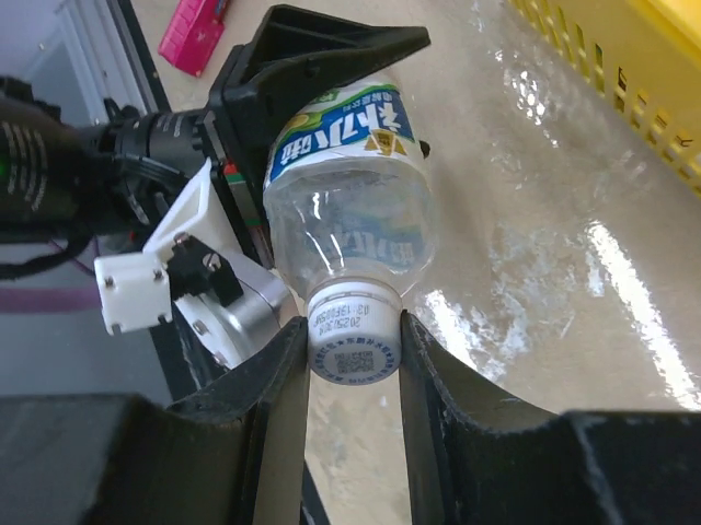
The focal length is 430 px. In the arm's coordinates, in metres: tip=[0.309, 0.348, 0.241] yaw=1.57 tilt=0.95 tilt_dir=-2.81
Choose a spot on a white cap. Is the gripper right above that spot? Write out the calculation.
White cap: pixel (354, 314)
Where the gripper would land: (471, 290)
Offset right in the picture ≈ 0.009 m (measured parallel to the ground, though from here the point appears left of the landing spot)
Offset up in the picture ≈ 0.005 m (measured parallel to the ground, though from here the point appears below the landing spot)
Picture right, in the arm's axes = (cos(yaw), sin(yaw)) = (cos(1.57), sin(1.57)) = (0.001, 1.000)
Picture up, in the arm's axes = (-sin(yaw), cos(yaw)) = (-1.000, 0.001)
Move = offset right · picture right + offset up · picture up = 0.009 · (0.001, 1.000) + 0.005 · (-1.000, 0.001) = (-0.005, 0.009) m
Target = tip + move = (0.309, 0.348) + (-0.005, 0.009) = (0.304, 0.357) m
Length of the move = √((-0.005)² + 0.009²) = 0.010 m
Lined up (within 0.02 m)? 0.010 < 0.02, so yes
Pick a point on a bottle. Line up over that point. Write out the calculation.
Bottle: pixel (348, 202)
Where the gripper would land: (471, 290)
Offset right in the picture ≈ -0.001 m
Offset up in the picture ≈ 0.041 m
Picture right, in the arm's axes = (cos(yaw), sin(yaw)) = (cos(1.57), sin(1.57)) = (0.001, 1.000)
Picture up, in the arm's axes = (-sin(yaw), cos(yaw)) = (-1.000, 0.001)
Move = offset right · picture right + offset up · picture up = -0.001 · (0.001, 1.000) + 0.041 · (-1.000, 0.001) = (-0.041, -0.001) m
Target = tip + move = (0.309, 0.348) + (-0.041, -0.001) = (0.268, 0.347) m
Length of the move = √((-0.041)² + (-0.001)²) = 0.041 m
Lined up before moving (within 0.02 m)? 0.041 ≥ 0.02, so no
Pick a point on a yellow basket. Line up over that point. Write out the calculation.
Yellow basket: pixel (633, 48)
Where the gripper would land: (471, 290)
Offset right in the picture ≈ 0.093 m
Offset up in the picture ≈ 0.109 m
Picture right, in the arm's axes = (cos(yaw), sin(yaw)) = (cos(1.57), sin(1.57)) = (0.001, 1.000)
Picture up, in the arm's axes = (-sin(yaw), cos(yaw)) = (-1.000, 0.001)
Move = offset right · picture right + offset up · picture up = 0.093 · (0.001, 1.000) + 0.109 · (-1.000, 0.001) = (-0.109, 0.093) m
Target = tip + move = (0.309, 0.348) + (-0.109, 0.093) = (0.200, 0.441) m
Length of the move = √((-0.109)² + 0.093²) = 0.143 m
Lined up before moving (within 0.02 m)? 0.143 ≥ 0.02, so no
